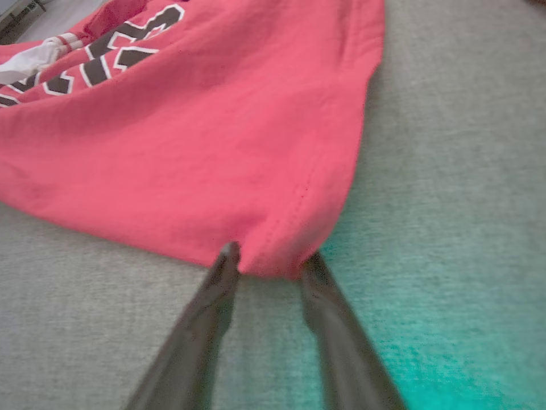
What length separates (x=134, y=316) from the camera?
11.2 centimetres

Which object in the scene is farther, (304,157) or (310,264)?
(304,157)

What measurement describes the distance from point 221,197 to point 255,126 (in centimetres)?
3.9

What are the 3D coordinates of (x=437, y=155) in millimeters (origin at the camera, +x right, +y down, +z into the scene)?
(66, -20, 115)

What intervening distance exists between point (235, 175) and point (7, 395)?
144 mm

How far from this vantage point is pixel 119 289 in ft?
0.390

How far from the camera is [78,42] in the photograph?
0.770 feet

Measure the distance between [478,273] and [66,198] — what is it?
7.55 inches

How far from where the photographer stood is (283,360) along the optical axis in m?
0.095

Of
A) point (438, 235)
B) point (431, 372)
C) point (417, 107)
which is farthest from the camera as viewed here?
point (417, 107)

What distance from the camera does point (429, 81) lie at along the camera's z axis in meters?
0.133

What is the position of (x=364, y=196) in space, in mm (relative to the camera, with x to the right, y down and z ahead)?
(36, -3, 114)

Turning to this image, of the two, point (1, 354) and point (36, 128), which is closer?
point (1, 354)

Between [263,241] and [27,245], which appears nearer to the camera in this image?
[263,241]

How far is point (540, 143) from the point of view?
0.349ft

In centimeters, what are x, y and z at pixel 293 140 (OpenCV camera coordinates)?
(0.9, -2.9, 13.0)

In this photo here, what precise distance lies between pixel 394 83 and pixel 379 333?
11.1 centimetres

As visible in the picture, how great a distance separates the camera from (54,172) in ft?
0.534

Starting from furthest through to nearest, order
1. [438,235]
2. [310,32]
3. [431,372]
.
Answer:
[310,32] → [438,235] → [431,372]

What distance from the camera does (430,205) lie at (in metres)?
0.107

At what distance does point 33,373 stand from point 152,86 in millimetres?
159

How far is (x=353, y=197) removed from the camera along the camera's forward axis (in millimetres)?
114

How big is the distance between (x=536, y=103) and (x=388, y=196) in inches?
2.80
